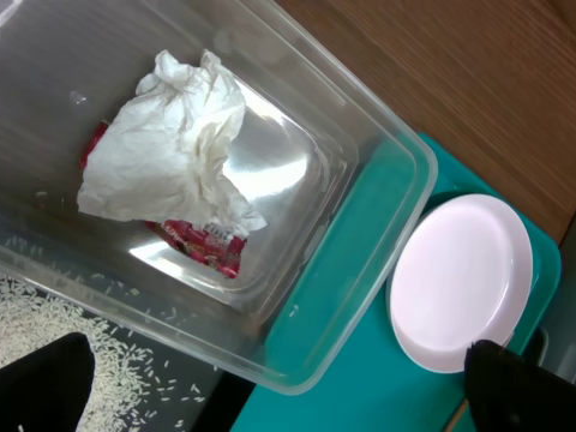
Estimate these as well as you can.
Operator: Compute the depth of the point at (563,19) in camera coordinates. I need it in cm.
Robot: 42.4
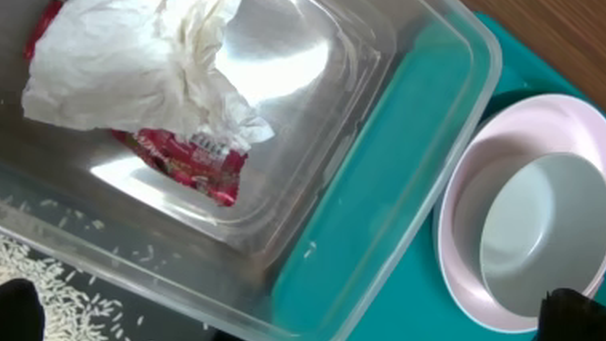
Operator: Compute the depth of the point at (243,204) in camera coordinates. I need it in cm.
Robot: 33.6
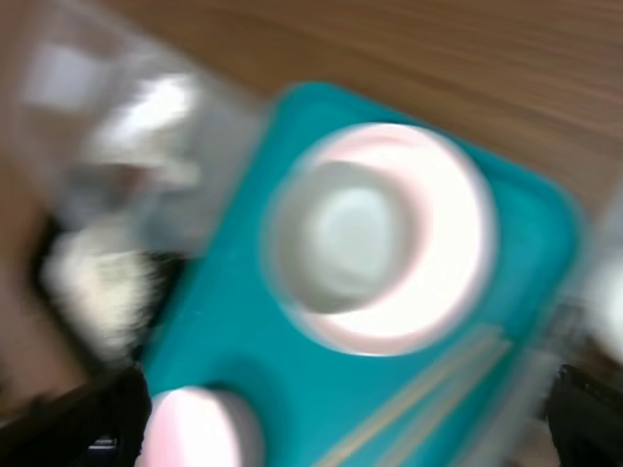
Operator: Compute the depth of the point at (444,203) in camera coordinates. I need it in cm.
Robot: 30.1
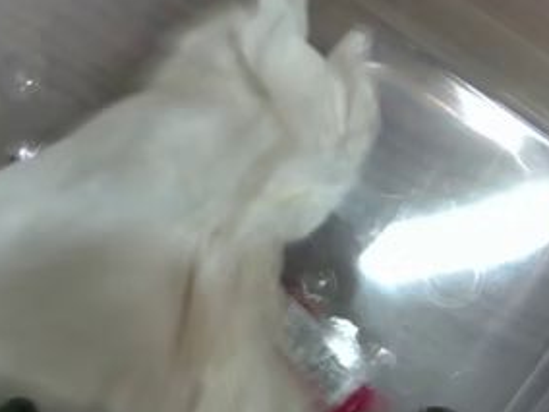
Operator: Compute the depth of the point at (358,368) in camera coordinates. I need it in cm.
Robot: 21.1
